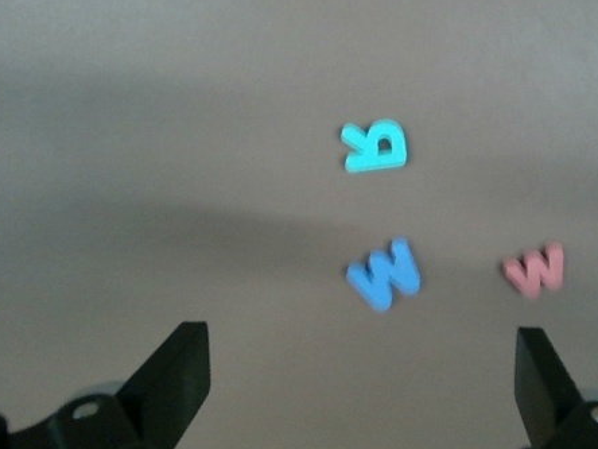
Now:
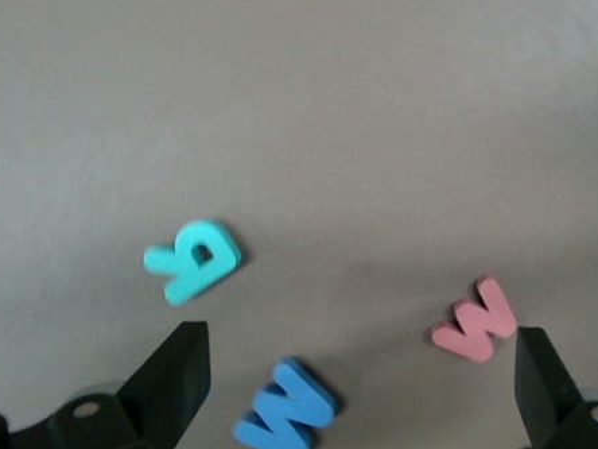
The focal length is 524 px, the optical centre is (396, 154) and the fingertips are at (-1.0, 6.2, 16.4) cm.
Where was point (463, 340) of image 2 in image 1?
[523, 279]
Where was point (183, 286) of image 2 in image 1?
[361, 161]
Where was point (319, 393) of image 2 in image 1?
[414, 268]
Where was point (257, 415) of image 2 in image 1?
[369, 267]
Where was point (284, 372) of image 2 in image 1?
[398, 245]
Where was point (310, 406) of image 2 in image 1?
[405, 274]
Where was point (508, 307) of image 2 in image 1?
[562, 270]
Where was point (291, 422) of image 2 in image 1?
[389, 281]
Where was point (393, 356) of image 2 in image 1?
[472, 267]
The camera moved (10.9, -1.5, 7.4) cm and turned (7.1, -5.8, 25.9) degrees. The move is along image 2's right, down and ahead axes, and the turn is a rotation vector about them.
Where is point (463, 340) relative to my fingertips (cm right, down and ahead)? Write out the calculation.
In image 1: (523, 279)
Lens distortion: small
Without the rotation = (523, 279) rotated by (-7.1, 5.8, -25.9) degrees = (644, 267)
Parallax in x = 644 - 463 = 181 px
Pixels from centre = 644 - 396 = 248 px
Depth = (focal length * move right - pixels from centre * move ahead) / parallax = (524 * 10.9 - 248 * 7.4) / 181 = (5711.6 - 1835.2) / 181 = 3876.4 / 181 = 21.4 cm
Right of the camera = (x - centre x) * depth / focal length = (463 - 396) * 21.4 / 524 = 2.7 cm
Down from the camera = (y - centre y) * depth / focal length = (340 - 154) * 21.4 / 524 = 7.6 cm
From the fingertips = (right, down, depth) - fingertips = (2.7, 7.6, 21.4) - (-1.0, 6.2, 16.4) = (3.7, 1.4, 5.0) cm
Between the fingers? no
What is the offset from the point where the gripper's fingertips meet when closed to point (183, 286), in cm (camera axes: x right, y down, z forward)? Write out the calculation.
In image 1: (361, 161)
Lens distortion: small
Without the rotation = (361, 161) rotated by (-7.1, 5.8, -25.9) degrees = (433, 227)
Parallax in x = 433 - 183 = 250 px
Pixels from centre = 433 - 396 = 37 px
Depth = (focal length * move right - pixels from centre * move ahead) / parallax = (524 * 10.9 - 37 * 7.4) / 250 = (5711.6 - 273.8) / 250 = 5437.8 / 250 = 21.8 cm
Right of the camera = (x - centre x) * depth / focal length = (183 - 396) * 21.8 / 524 = -8.9 cm
Down from the camera = (y - centre y) * depth / focal length = (286 - 154) * 21.8 / 524 = 5.5 cm
From the fingertips = (right, down, depth) - fingertips = (-8.9, 5.5, 21.8) - (-1.0, 6.2, 16.4) = (-7.9, -0.7, 5.4) cm
Between the fingers? no
